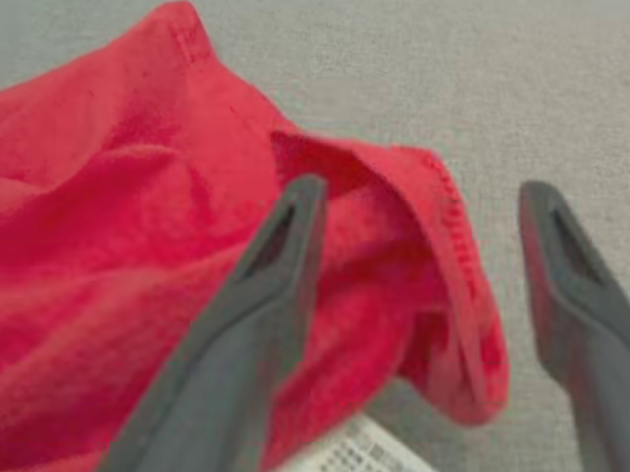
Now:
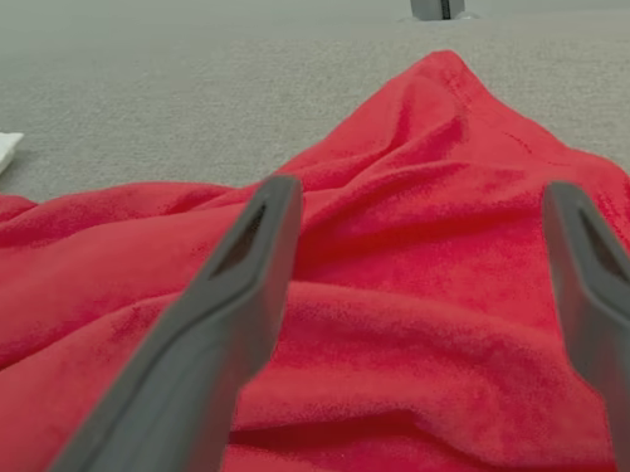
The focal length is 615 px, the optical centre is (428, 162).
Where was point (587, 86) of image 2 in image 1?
[329, 56]
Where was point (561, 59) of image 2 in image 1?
[319, 23]
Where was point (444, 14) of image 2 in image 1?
out of view
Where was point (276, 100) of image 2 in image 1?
out of view
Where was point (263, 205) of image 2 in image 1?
on the gripper
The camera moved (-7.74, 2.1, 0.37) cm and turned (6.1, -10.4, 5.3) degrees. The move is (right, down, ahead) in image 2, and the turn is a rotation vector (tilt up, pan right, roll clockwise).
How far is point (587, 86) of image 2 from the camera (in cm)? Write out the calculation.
Same point in image 1: (329, 56)
Lens distortion: small
Corrected for the turn = (329, 56) rotated by (-6.1, 10.4, -5.3) degrees = (436, 128)
Shift in x = 436 - 587 = -151 px
Pixels from centre = 436 - 428 = 8 px
Depth = (focal length * move right - pixels from centre * move ahead) / shift = (615 * (-7.74) - 8 * 0.37) / (-151) = (-4760.1 - 2.96) / (-151) = -4763.06 / (-151) = 31.5 cm
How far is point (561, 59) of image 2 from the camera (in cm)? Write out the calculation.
Same point in image 1: (319, 23)
Lens distortion: small
Corrected for the turn = (319, 23) rotated by (-6.1, 10.4, -5.3) degrees = (424, 97)
Shift in x = 424 - 561 = -137 px
Pixels from centre = 424 - 428 = -4 px
Depth = (focal length * move right - pixels from centre * move ahead) / shift = (615 * (-7.74) - (-4) * 0.37) / (-137) = (-4760.1 - (-1.48)) / (-137) = -4758.62 / (-137) = 34.7 cm
